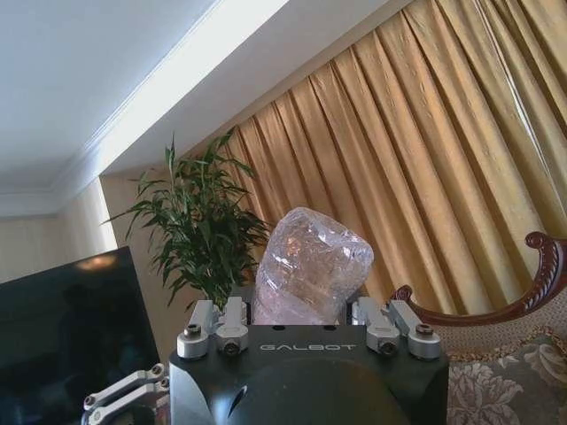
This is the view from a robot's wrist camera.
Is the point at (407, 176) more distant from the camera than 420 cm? no
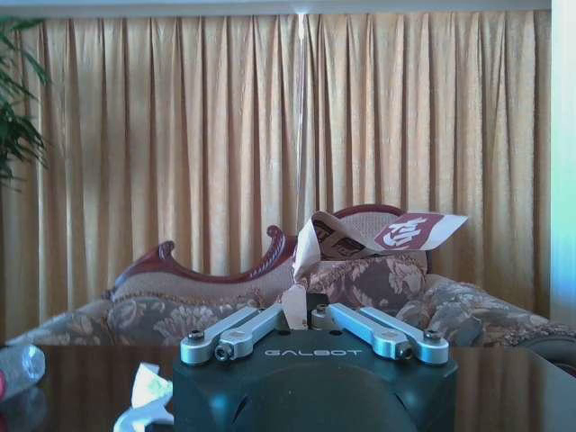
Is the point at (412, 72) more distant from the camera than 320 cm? no
